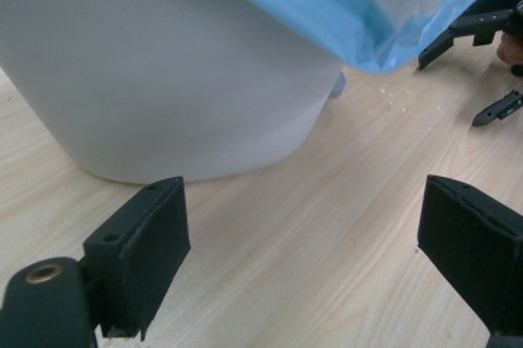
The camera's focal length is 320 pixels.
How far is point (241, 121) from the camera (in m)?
0.17
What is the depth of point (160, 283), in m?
0.08
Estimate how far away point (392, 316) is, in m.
0.20
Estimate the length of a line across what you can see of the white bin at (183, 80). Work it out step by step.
True size ~ 15.8 cm
Edge pixels: (19, 92), (330, 92)
Size in pixels = 330 - 19 = 311 px
